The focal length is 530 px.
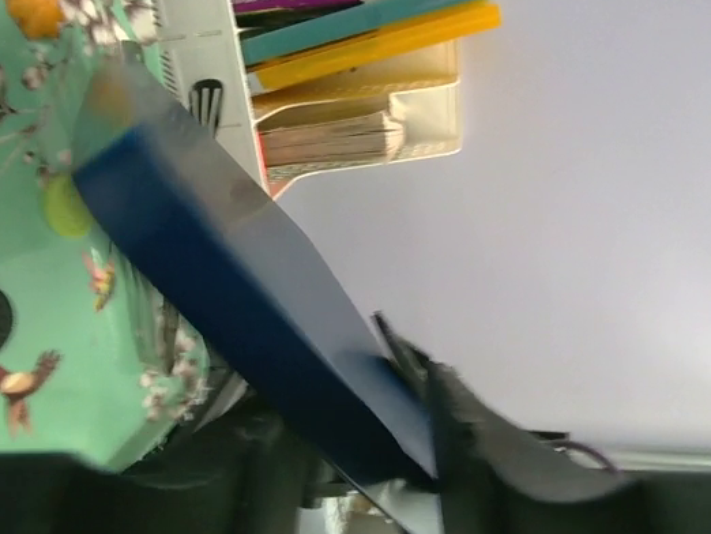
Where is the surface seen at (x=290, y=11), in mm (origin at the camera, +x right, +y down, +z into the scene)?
(-56, -223, 478)

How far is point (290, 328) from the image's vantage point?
0.09 meters

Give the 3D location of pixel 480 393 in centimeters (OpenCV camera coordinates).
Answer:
(21.0, 21.3, 87.9)

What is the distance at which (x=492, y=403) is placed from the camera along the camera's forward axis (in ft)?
2.90

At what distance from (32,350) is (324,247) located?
1.669ft

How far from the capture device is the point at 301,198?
0.80m

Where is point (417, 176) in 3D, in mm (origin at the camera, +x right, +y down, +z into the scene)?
(87, -126, 751)

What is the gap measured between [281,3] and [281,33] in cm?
2.5

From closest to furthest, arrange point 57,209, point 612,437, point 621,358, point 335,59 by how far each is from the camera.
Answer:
point 57,209 → point 335,59 → point 621,358 → point 612,437

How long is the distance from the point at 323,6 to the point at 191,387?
1.242ft

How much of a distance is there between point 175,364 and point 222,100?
0.26 metres

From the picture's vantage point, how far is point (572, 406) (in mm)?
853

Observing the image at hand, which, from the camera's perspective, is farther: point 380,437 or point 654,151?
point 654,151

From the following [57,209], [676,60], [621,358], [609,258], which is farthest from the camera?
[621,358]

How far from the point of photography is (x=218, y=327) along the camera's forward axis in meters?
0.09

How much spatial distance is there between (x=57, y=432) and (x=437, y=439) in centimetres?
37.7

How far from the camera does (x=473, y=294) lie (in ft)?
2.65

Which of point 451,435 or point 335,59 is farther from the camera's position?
point 335,59

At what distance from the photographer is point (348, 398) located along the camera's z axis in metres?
0.10

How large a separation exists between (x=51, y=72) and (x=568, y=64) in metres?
0.56

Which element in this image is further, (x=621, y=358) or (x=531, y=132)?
(x=621, y=358)

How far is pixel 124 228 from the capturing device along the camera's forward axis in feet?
0.27

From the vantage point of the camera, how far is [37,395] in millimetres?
359
